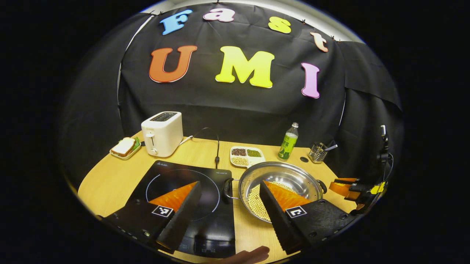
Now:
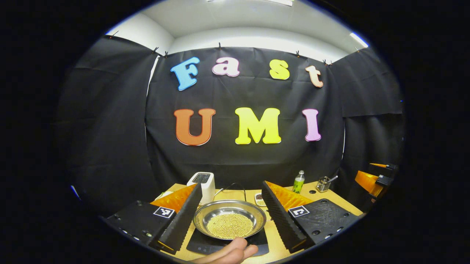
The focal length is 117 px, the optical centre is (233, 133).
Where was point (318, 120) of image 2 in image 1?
[318, 78]
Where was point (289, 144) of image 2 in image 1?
[281, 92]
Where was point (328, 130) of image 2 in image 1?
[328, 93]
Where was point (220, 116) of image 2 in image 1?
[202, 53]
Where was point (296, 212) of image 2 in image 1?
on the gripper
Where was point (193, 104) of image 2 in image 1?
[174, 43]
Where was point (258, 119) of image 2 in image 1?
[247, 59]
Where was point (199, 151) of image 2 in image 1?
[171, 89]
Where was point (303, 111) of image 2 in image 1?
[302, 64]
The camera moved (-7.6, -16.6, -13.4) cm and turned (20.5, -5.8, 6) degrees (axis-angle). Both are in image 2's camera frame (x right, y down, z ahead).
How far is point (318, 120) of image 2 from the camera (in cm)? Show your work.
Match in image 1: (318, 78)
Lens distortion: too large to triangulate
Estimated depth ≈ 77.5 cm
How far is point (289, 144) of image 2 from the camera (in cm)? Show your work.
Match in image 1: (281, 92)
Lens distortion: too large to triangulate
Estimated depth ≈ 80.7 cm
